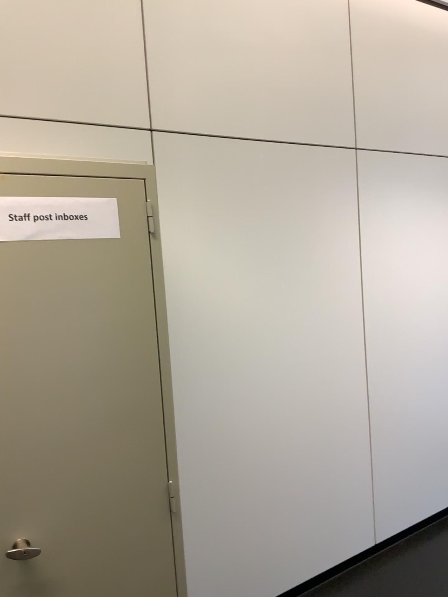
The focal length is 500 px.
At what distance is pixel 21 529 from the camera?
3.97ft

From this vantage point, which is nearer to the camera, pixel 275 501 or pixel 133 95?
pixel 133 95

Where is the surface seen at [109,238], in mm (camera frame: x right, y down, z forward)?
(-301, -144, 1319)

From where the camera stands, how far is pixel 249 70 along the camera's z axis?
85.1 inches

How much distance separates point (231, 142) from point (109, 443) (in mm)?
1356

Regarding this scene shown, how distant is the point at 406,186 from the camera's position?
8.98 feet

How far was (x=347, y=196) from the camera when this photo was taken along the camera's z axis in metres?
2.51

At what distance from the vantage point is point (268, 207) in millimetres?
2236

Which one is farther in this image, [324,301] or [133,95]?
[324,301]

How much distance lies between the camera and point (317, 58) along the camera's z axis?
2373 mm

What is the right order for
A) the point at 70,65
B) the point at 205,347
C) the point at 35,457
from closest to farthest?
the point at 35,457
the point at 70,65
the point at 205,347

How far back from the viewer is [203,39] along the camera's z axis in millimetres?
2035

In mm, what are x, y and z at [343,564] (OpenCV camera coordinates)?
(610, 1384, 2520)

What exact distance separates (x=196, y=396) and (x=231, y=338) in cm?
29

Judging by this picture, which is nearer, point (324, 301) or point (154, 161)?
point (154, 161)

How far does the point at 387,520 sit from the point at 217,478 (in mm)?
1192

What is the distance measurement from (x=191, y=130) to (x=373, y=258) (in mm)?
1202

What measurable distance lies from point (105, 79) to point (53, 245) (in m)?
0.87

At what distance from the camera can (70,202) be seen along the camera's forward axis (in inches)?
49.6

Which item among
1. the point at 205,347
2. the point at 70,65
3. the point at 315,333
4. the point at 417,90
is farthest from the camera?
the point at 417,90

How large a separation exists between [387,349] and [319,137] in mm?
1185

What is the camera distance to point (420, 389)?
9.24ft

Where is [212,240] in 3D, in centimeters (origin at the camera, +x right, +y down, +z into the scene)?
(-4, -22, 208)
